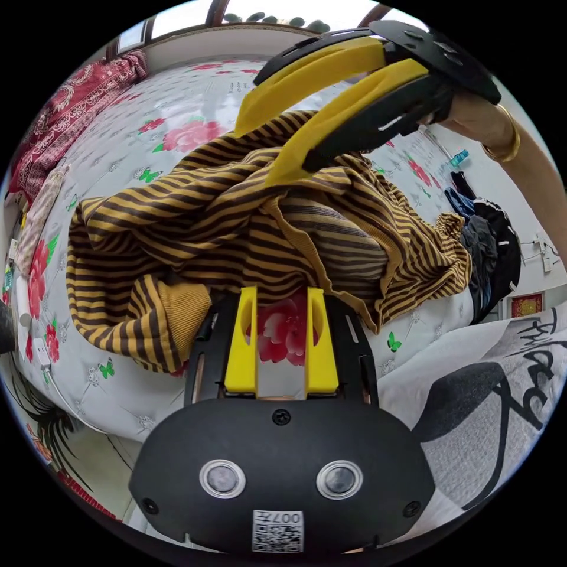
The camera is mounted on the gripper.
Depth estimate for the spot at pixel (248,381), please. I need it in cm. Reply in plain English.
Answer:
The depth at the spot at pixel (248,381) is 6.2 cm.
Guess how far the spot at pixel (276,351) is from the lens. I need it in cm. Reply in plain English.
Answer:
The camera sees the spot at pixel (276,351) at a depth of 18.2 cm.
how far away is the spot at pixel (352,414) from the camera in this shot
I need it in cm. Reply in plain English.
Answer:
The spot at pixel (352,414) lies at roughly 4.5 cm from the camera.
